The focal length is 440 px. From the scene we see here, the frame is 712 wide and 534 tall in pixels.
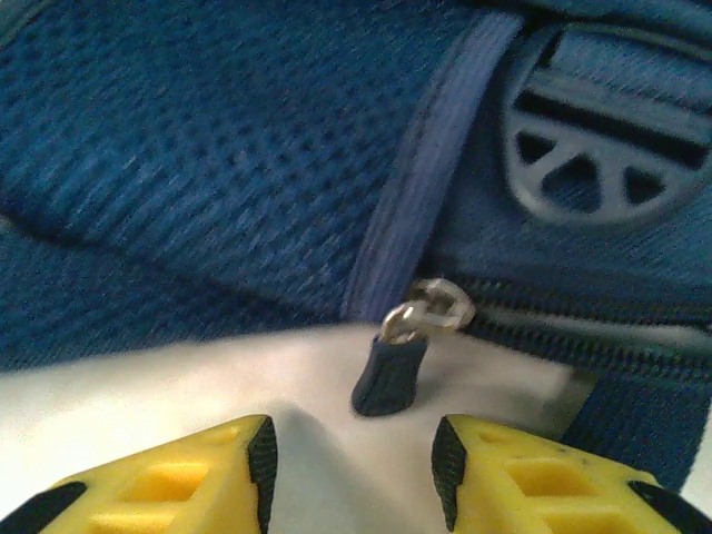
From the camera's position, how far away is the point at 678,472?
9.2cm

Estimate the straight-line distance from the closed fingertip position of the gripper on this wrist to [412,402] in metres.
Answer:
0.01

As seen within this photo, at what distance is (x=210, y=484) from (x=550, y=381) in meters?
0.08

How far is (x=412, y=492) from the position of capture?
9.5 centimetres

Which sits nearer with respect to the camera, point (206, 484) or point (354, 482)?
point (206, 484)

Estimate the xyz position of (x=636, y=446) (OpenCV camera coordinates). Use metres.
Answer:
(0.060, 0.037, 0.092)

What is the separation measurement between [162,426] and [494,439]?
71 mm

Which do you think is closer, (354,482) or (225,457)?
(225,457)

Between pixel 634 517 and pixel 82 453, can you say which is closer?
pixel 634 517

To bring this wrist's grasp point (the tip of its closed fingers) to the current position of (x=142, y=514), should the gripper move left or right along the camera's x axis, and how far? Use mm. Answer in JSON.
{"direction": "left", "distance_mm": 29}

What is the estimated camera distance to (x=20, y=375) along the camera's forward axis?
10.1cm

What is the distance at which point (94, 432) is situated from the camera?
96 millimetres

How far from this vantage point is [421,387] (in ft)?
0.35

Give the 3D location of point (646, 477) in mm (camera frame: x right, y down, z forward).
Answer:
(43, 31, 64)

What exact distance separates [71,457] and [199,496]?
0.172ft

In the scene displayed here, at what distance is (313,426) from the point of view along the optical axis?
0.10 meters

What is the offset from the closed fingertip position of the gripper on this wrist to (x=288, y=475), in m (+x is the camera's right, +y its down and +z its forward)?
(-0.015, 0.009, 0.001)

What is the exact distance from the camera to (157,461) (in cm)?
7.1

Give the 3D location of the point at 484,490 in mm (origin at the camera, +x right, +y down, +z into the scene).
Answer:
(19, 32, 64)

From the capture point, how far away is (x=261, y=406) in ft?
0.33

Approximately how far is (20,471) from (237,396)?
0.152ft

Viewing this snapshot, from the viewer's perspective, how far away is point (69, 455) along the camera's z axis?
94 mm

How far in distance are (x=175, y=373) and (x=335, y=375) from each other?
1.51 inches
